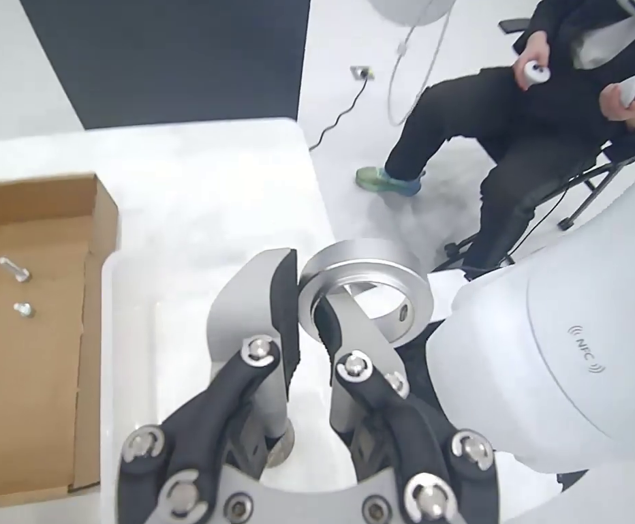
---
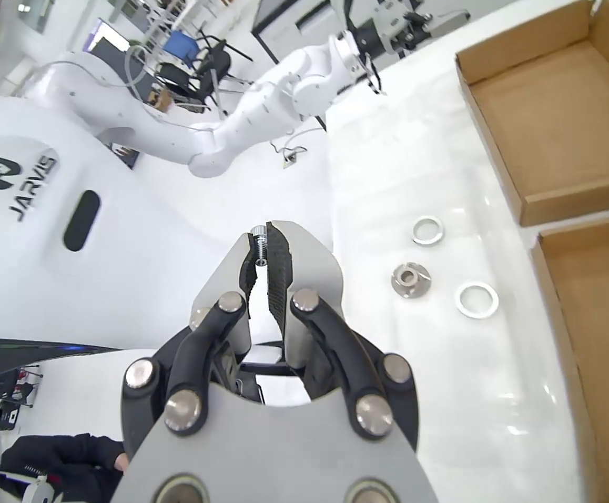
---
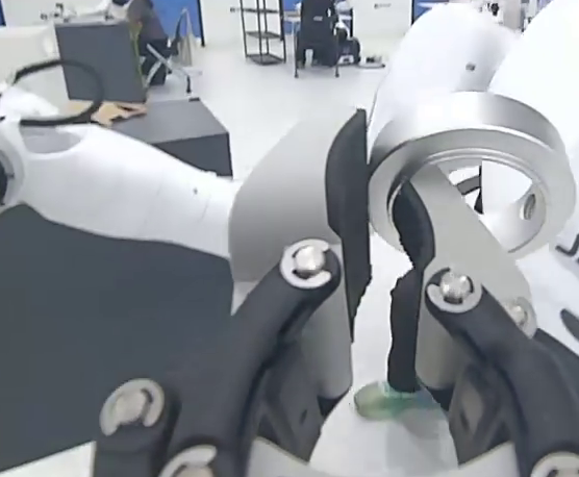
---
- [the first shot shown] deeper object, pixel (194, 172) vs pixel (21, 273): Pixel (194, 172).
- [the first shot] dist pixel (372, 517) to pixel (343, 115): 1833mm.
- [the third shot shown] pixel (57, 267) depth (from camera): 1185mm.
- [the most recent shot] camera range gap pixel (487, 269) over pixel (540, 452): 30mm.
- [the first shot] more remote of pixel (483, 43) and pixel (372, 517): Pixel (483, 43).
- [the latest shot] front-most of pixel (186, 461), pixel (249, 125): Pixel (186, 461).
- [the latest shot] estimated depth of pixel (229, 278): 1341mm.
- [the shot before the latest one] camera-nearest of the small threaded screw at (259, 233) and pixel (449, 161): The small threaded screw at (259, 233).
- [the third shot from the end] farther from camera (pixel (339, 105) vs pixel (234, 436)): Pixel (339, 105).
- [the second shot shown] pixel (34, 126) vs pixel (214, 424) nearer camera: Pixel (214, 424).
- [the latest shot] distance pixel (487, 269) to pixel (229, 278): 1264mm.
